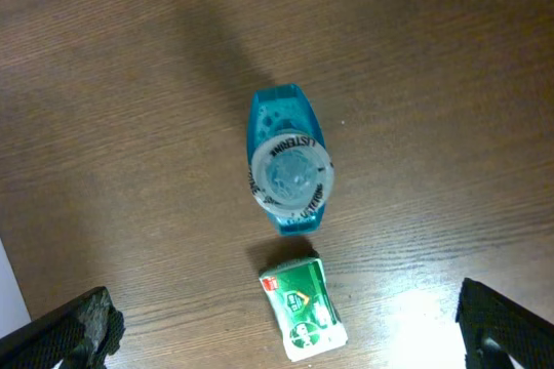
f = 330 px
The end effector points straight at the green soap packet at pixel 312,328 after shifting 0.03 metres right and 0.16 metres down.
The approach depth from the fingertips to the green soap packet at pixel 312,328 is about 0.14 metres.
